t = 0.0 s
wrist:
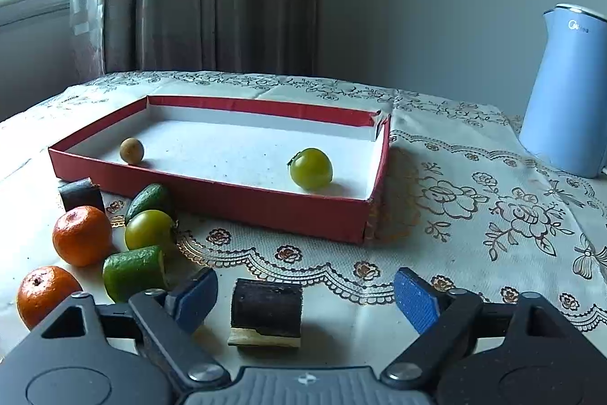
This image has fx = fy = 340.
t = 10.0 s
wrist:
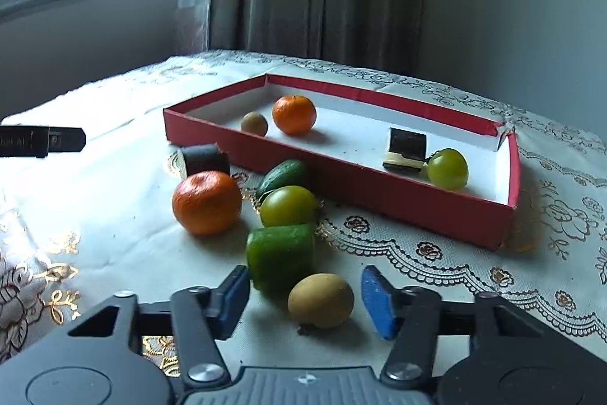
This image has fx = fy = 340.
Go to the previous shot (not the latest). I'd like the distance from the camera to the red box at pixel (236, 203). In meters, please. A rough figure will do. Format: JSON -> {"result_m": 0.23}
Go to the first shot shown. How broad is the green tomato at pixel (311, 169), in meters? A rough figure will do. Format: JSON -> {"result_m": 0.04}
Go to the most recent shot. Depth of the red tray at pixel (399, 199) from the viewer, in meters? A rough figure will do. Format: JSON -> {"result_m": 0.22}
